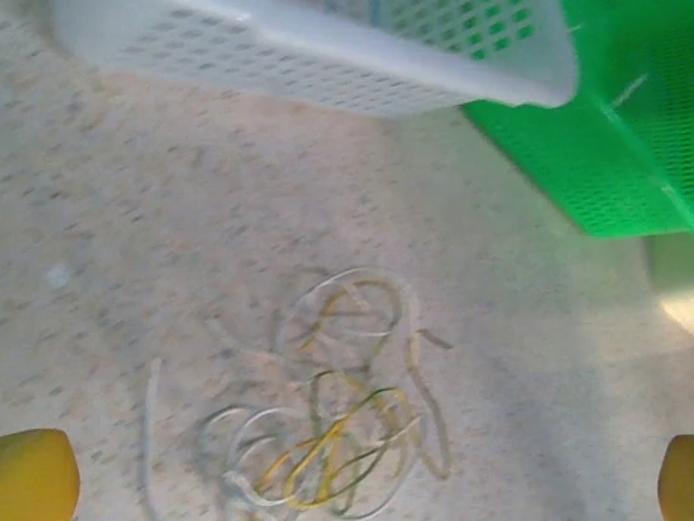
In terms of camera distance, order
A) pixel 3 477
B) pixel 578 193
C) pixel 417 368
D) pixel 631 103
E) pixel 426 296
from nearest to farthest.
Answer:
pixel 3 477, pixel 417 368, pixel 426 296, pixel 578 193, pixel 631 103

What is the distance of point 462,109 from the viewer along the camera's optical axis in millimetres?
417

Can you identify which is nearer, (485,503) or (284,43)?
(284,43)

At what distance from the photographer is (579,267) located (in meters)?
0.46

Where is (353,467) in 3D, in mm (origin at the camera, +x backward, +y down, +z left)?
(-276, 96, -3)

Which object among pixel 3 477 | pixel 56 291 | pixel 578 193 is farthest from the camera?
pixel 578 193

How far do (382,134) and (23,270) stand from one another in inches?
8.44

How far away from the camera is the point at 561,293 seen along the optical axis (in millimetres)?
435

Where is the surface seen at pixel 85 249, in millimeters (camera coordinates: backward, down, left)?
(-225, -4, 99)

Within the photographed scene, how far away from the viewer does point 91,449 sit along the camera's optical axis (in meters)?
0.21

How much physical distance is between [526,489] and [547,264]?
0.16 meters

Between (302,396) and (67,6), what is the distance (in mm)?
182

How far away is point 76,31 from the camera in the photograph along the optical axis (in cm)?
21.8

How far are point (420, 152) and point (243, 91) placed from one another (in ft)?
0.44

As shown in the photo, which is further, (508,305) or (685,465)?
(508,305)

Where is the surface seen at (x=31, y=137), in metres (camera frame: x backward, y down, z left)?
(-0.223, -0.047, 0.120)

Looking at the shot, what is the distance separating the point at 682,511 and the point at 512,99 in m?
0.20

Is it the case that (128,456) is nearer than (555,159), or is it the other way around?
(128,456)

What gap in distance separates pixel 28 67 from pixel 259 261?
0.401 ft

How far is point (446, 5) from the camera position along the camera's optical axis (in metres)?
0.34

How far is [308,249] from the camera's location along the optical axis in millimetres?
295

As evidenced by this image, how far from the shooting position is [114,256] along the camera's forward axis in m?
0.23

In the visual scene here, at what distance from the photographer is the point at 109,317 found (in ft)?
0.74
